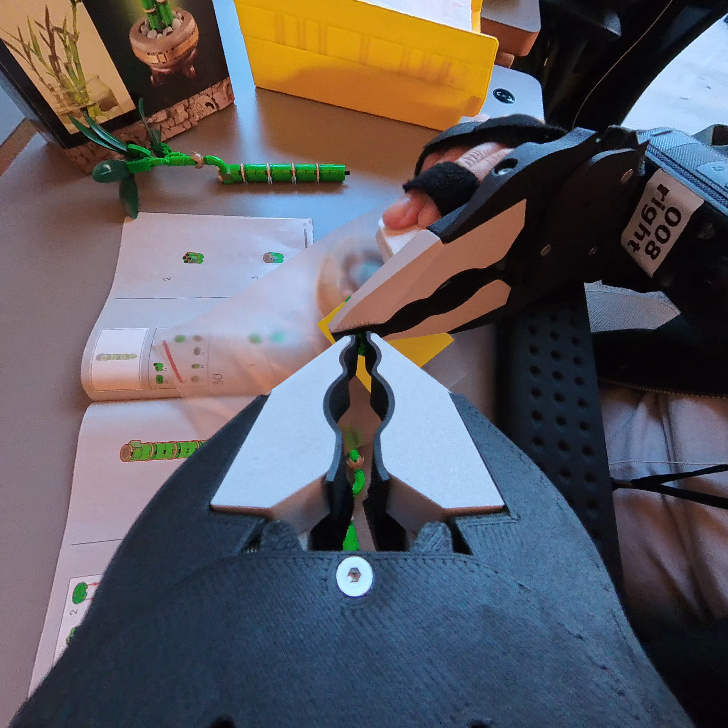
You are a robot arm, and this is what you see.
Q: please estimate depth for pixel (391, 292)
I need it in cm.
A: 13.9 cm from the camera.
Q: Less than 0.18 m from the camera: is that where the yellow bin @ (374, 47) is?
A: No
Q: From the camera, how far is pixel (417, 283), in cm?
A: It's roughly 13.7 cm from the lens.
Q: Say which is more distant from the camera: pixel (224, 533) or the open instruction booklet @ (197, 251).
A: The open instruction booklet @ (197, 251) is further away.
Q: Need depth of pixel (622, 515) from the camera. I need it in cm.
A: That's 30.1 cm.
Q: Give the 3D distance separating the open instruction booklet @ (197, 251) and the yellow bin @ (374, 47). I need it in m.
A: The distance is about 0.296 m.
